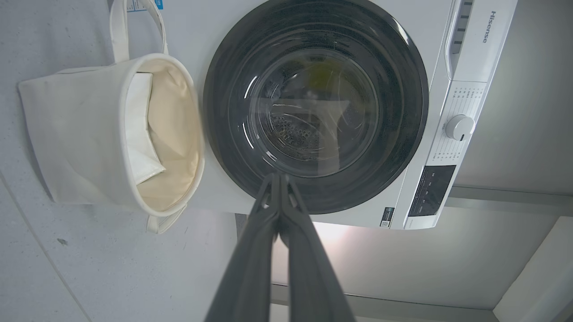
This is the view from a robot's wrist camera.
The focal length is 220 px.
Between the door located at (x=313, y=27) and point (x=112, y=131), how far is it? 39.0 cm
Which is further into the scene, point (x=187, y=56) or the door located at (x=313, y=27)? point (x=187, y=56)
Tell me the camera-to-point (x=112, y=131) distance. 31.1 cm
